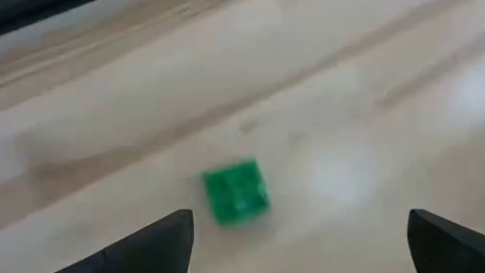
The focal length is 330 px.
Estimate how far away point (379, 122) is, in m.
0.240
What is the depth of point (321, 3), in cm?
23.4
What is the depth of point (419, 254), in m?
0.099
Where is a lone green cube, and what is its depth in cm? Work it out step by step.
Location: (238, 192)
Edges: (208, 202), (265, 185)
Size in pixels = sqrt((265 - 208)**2 + (202 - 185)**2) = 59 px
True size ~ 3.5 cm
Depth = focal length * true size / size in pixels = 330 * 3.5 / 59 = 19.6 cm
